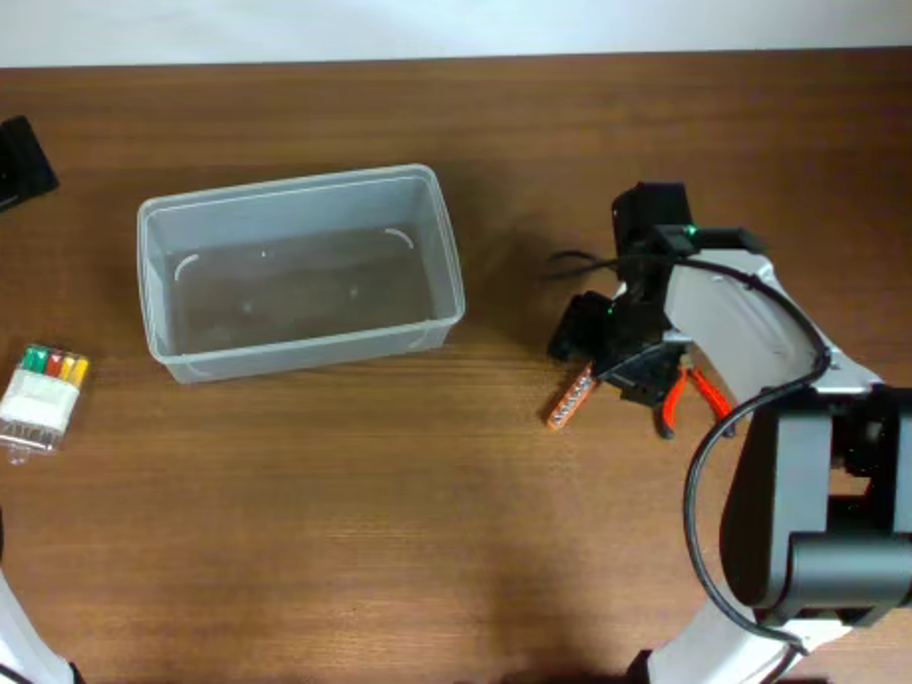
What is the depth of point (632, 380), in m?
0.820
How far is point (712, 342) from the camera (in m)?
0.608
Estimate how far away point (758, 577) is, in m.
0.492
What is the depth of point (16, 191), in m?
0.727
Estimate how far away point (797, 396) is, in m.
0.481
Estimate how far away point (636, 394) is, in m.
0.833
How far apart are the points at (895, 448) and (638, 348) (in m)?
0.289
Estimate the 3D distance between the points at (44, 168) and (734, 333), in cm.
53.8
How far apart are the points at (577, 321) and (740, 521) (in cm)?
34.7
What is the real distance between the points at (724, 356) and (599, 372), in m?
0.248
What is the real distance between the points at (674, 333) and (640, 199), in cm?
11.5
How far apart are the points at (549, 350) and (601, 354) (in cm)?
5.0
